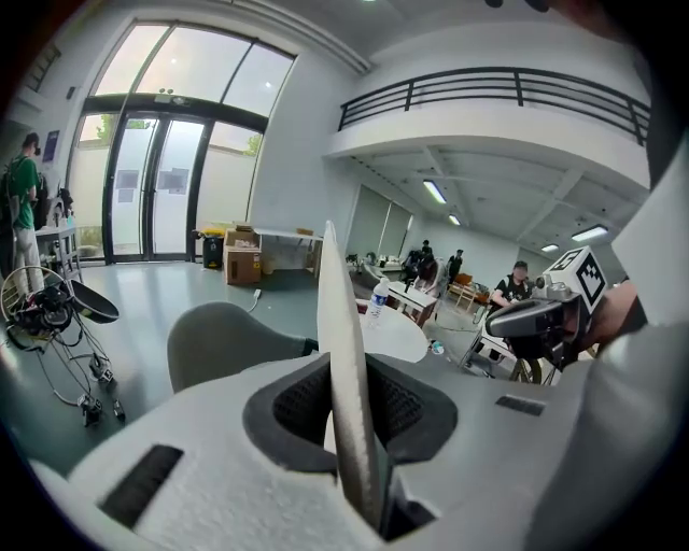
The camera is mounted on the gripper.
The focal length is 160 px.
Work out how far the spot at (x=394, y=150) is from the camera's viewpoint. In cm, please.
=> 235.7 centimetres
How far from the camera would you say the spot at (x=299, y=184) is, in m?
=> 2.829 metres
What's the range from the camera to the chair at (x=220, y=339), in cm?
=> 37.7 centimetres
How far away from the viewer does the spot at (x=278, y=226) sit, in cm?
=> 288.4 centimetres
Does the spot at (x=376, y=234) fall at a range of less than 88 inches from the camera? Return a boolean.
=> false
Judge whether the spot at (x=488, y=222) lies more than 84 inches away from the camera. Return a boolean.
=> true
